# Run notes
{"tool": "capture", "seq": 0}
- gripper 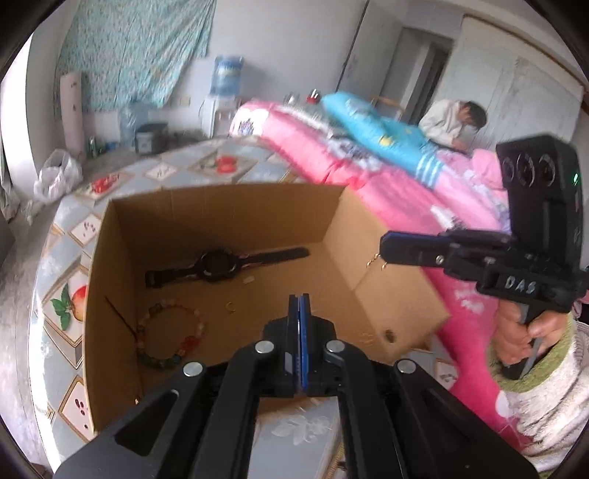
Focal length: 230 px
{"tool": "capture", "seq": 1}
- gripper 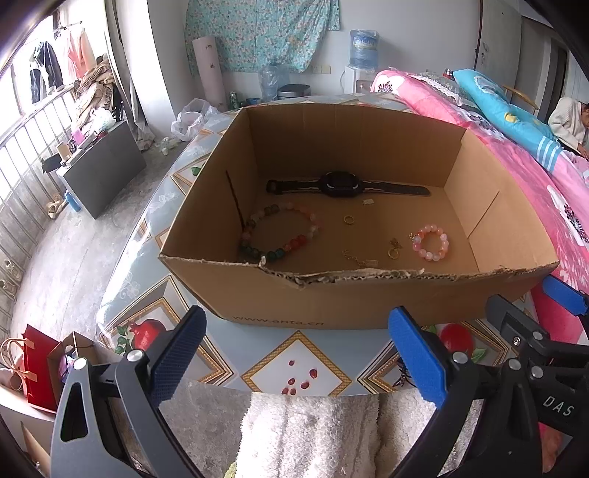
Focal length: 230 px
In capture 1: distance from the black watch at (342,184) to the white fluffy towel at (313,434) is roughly 28.5 cm
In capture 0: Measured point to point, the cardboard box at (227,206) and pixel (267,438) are 26.0 cm apart.
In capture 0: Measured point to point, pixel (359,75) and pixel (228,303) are 297.6 cm apart.
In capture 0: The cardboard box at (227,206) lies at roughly 25.8 cm from the camera.
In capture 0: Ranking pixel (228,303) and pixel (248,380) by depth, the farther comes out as pixel (228,303).
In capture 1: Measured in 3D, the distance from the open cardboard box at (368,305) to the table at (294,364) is 9.0 cm.
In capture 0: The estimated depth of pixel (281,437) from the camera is 16.9 cm.
